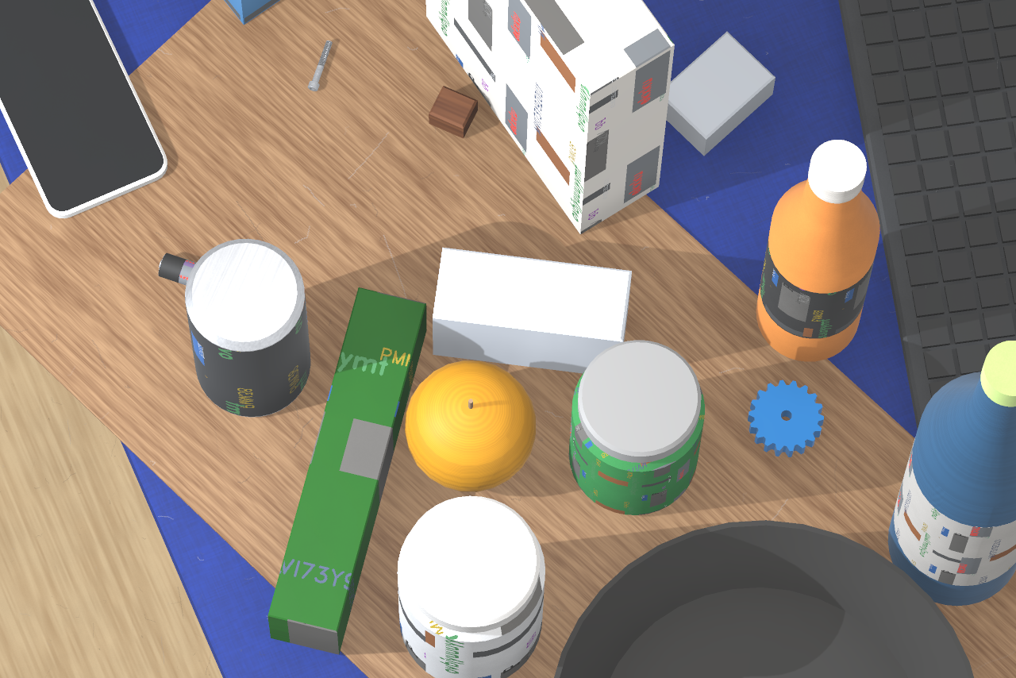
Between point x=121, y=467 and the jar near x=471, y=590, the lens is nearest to the jar near x=471, y=590.
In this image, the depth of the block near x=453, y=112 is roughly 276 cm.
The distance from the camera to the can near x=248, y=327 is 261 cm.
